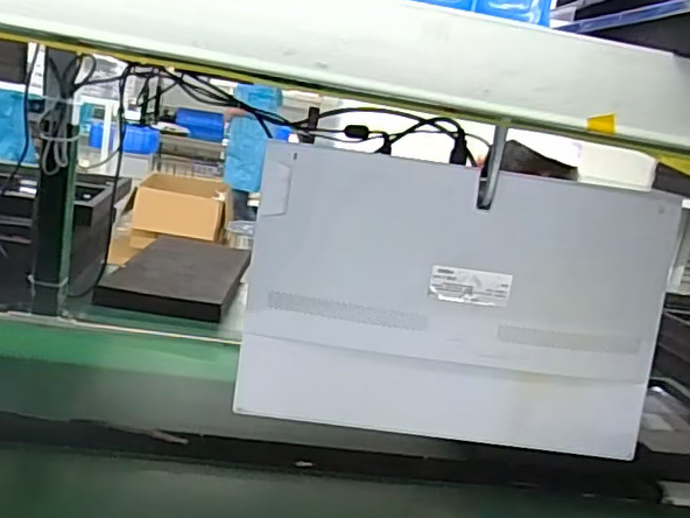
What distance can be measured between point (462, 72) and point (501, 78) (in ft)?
0.07

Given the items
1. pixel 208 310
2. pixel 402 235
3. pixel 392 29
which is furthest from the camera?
pixel 208 310

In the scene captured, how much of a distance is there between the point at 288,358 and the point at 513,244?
256 millimetres

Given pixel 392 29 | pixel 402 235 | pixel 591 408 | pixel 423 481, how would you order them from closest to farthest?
1. pixel 392 29
2. pixel 402 235
3. pixel 591 408
4. pixel 423 481

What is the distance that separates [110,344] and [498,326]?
0.66m

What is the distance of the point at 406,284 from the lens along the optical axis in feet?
2.16

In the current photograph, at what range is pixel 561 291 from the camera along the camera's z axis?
67.4 cm

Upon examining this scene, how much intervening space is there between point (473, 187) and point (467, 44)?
28.5 centimetres

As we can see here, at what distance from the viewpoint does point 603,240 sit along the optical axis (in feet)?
2.22

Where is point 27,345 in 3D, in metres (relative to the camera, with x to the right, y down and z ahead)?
(-0.481, 0.131, 1.006)

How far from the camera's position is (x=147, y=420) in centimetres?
109.3

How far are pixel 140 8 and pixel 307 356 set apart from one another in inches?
17.17

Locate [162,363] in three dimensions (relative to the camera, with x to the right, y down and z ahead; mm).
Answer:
(-302, 172, 1106)

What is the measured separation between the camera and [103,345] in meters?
1.07

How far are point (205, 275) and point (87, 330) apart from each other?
297 millimetres

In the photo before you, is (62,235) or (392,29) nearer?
(392,29)

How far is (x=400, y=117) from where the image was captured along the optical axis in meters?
0.71

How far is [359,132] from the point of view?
705mm

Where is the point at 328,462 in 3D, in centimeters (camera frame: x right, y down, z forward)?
(-2.4, 28.2, 93.4)

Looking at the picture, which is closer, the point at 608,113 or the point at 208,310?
the point at 608,113

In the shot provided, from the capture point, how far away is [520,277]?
665mm

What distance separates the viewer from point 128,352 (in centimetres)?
108.3

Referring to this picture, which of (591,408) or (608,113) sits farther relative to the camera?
(591,408)
